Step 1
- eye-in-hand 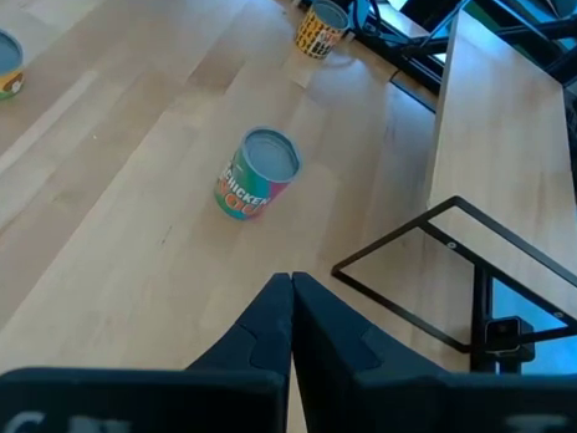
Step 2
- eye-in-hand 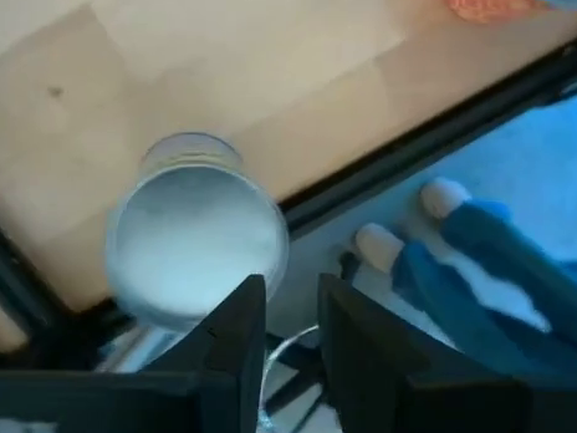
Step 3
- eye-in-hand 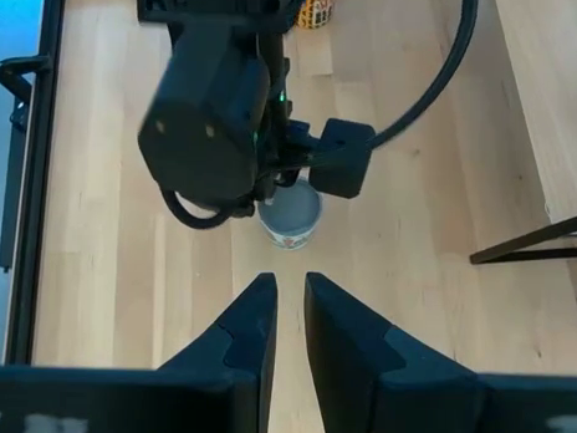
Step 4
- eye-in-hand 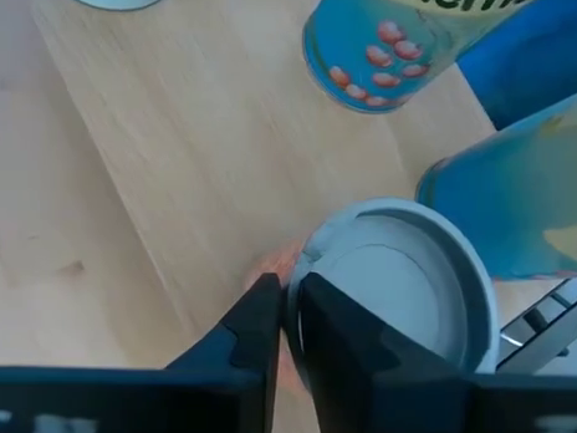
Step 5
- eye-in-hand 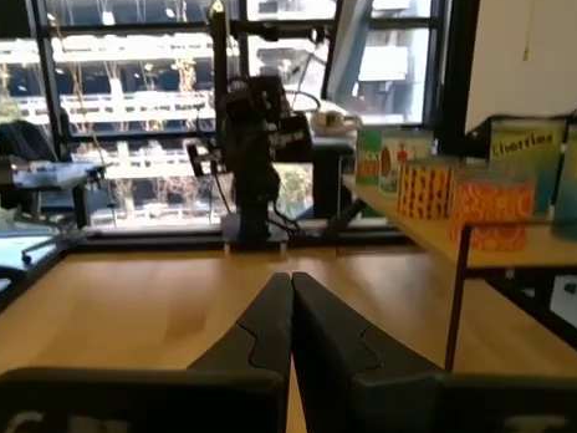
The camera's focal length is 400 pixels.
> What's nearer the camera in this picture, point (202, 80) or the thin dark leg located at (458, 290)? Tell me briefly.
The thin dark leg located at (458, 290) is the nearer one.
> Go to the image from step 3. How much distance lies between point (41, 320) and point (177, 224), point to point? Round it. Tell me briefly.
About 0.20 m.
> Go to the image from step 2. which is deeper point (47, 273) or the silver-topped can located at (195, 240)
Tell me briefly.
The farther one is point (47, 273).
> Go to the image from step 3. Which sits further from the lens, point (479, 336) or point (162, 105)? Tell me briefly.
Point (479, 336) lies farther out.
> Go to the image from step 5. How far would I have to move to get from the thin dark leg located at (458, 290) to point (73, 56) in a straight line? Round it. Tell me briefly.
Somewhere around 3.62 m.
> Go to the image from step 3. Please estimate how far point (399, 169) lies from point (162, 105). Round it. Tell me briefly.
roughly 0.38 m
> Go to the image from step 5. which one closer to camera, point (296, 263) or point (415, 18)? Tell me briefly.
Point (296, 263), it seems.
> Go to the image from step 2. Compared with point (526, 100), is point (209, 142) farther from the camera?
No
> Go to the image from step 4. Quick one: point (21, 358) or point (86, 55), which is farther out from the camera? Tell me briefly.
My answer is point (21, 358).
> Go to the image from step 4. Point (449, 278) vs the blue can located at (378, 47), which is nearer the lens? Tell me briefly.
Pretty sure it's point (449, 278).
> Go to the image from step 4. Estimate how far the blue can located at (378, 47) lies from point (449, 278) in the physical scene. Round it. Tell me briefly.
About 0.09 m.
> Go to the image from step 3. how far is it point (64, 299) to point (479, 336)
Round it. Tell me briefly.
Roughly 0.48 m.
